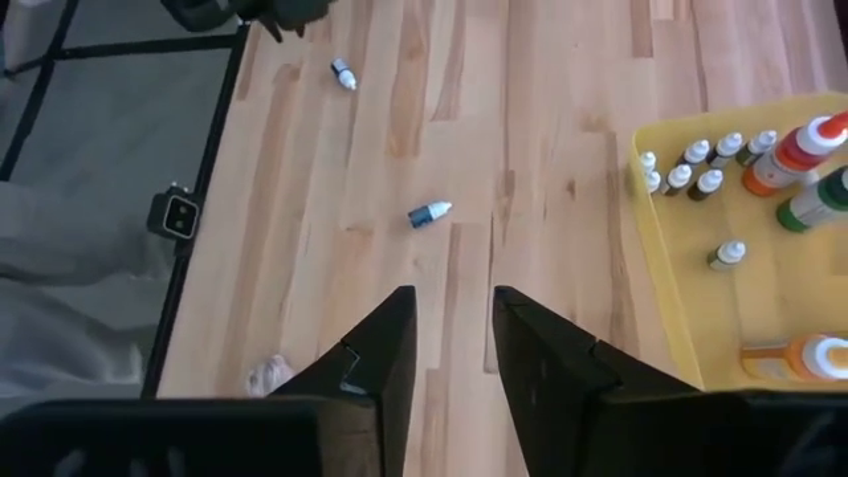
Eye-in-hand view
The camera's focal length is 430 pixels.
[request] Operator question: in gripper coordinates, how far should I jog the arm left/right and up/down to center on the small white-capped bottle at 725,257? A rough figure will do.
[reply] right by 0.26 m, then down by 0.10 m
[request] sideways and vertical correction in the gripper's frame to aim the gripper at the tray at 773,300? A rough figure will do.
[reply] right by 0.31 m, then down by 0.14 m
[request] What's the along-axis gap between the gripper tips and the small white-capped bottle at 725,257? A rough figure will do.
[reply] 0.26 m
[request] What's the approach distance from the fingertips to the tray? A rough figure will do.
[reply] 0.25 m
